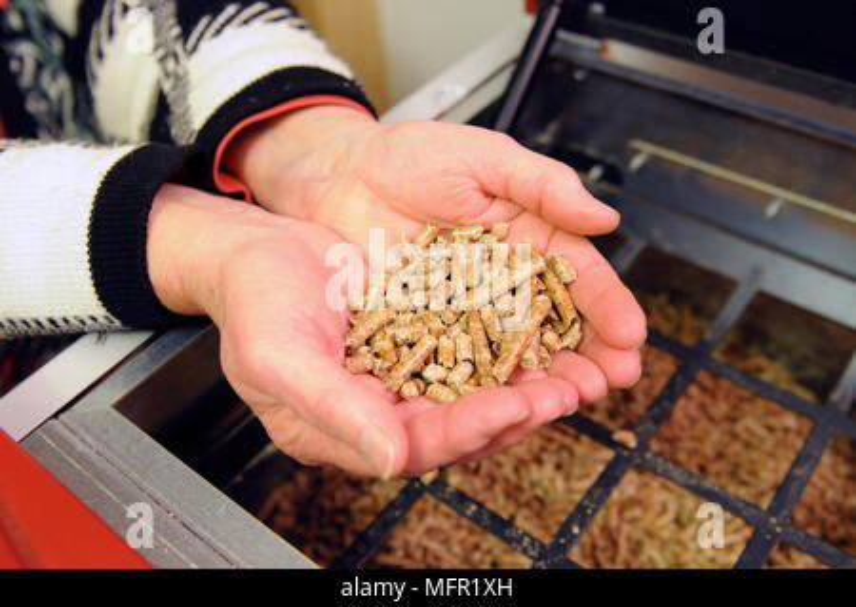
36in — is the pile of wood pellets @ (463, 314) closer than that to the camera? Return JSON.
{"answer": true}
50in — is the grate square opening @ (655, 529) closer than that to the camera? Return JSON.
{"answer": true}
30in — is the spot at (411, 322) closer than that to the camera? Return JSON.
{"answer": true}
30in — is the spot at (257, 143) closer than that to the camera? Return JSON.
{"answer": true}
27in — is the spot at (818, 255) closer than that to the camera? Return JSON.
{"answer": true}
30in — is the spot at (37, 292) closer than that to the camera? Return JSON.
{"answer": true}
